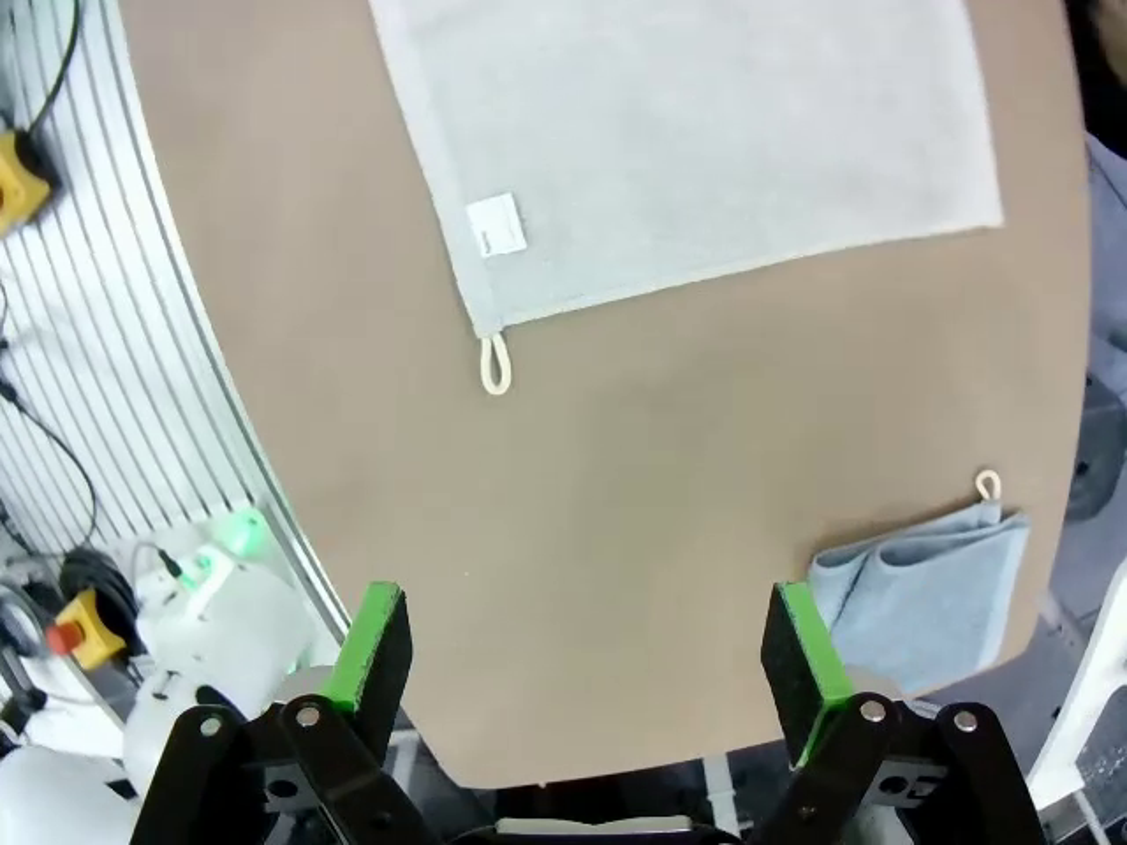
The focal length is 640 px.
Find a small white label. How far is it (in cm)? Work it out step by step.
Pixel: (495, 222)
Opposite edges: (487, 197), (504, 253)
Size in the image = sqrt((504 - 487)^2 + (253 - 197)^2) = 59 px
Real size: about 3.3 cm
Depth = focal length * real size / size in the image = 640 * 3.3 / 59 = 35.8 cm
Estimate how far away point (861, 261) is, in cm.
34.5
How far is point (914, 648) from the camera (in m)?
0.45
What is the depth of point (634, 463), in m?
0.40
